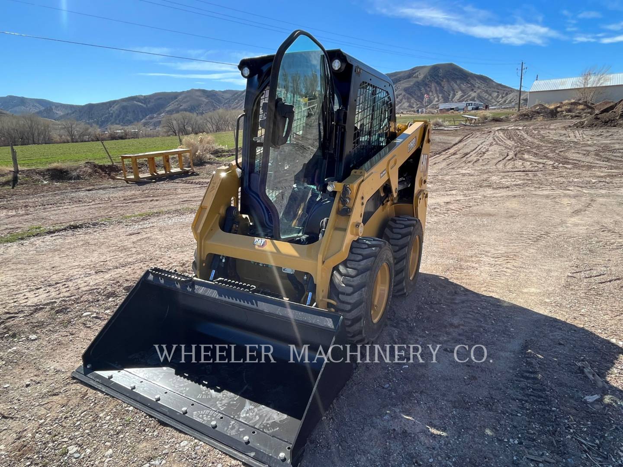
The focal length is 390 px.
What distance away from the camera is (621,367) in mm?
3354

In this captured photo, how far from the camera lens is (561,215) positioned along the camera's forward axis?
8.33 metres

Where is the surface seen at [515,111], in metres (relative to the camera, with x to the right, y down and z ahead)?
(32.14, -19.29, 61.00)

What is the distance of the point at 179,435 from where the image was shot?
8.75ft

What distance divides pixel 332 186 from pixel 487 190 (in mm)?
9288

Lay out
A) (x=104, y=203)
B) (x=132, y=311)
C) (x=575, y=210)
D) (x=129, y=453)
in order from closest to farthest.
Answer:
1. (x=129, y=453)
2. (x=132, y=311)
3. (x=575, y=210)
4. (x=104, y=203)

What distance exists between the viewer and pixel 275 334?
3146 millimetres

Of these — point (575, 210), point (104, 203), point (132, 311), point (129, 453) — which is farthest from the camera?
point (104, 203)

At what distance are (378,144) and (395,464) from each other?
3.36 meters

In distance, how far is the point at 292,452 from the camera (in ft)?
7.24

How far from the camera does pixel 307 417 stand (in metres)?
2.31

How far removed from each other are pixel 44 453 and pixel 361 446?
208 centimetres

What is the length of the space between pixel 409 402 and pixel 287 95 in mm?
2704

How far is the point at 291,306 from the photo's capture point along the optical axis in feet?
9.49

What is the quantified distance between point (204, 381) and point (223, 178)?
1.95m

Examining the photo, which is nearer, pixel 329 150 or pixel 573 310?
pixel 329 150

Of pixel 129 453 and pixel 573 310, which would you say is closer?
pixel 129 453

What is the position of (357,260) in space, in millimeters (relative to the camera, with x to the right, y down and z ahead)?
(381, 224, 3199)

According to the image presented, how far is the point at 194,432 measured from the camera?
8.43ft

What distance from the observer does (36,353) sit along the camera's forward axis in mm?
3609

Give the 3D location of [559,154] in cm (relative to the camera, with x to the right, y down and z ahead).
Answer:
(1080, -346, 1684)

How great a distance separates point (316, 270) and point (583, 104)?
4614cm

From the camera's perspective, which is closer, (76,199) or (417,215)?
(417,215)
